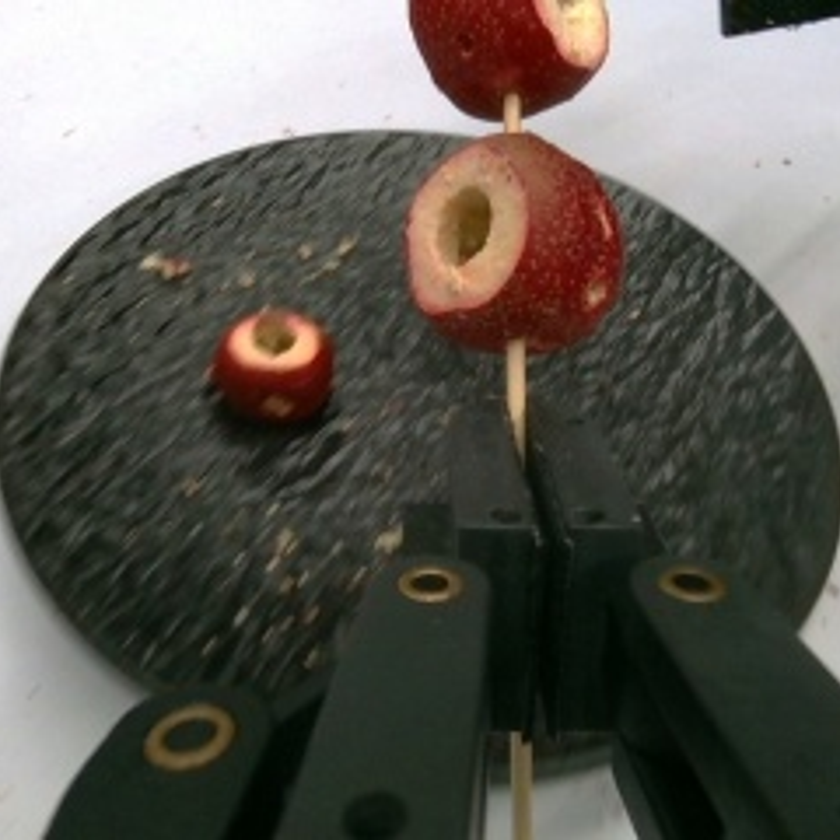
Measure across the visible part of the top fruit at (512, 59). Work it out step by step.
Actual span ≈ 2.3 cm
Edges: (425, 59), (603, 59)
Span in pixels = 603 - 425 = 178 px
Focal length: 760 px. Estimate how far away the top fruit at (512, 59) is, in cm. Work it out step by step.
Distance = focal length · actual span / span in pixels = 760 · 2.3 / 178 = 9.8 cm
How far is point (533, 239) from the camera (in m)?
0.082
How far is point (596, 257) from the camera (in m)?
0.084
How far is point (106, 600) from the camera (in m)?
0.146
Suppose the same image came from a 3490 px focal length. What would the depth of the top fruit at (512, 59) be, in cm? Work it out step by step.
Distance = focal length · actual span / span in pixels = 3490 · 2.3 / 178 = 45.1 cm
